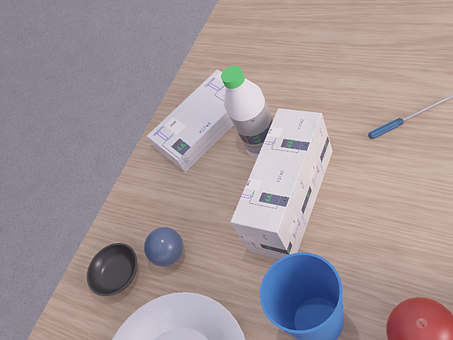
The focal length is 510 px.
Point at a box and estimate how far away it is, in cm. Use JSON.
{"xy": [284, 184], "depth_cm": 64.1}
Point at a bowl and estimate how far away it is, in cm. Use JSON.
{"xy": [112, 269], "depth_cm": 76.5}
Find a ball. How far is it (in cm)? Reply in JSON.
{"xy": [163, 246], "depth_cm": 70.0}
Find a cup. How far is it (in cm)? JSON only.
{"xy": [304, 297], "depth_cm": 63.4}
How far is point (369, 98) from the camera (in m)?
0.788
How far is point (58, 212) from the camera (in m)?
2.022
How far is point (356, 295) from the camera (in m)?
0.628
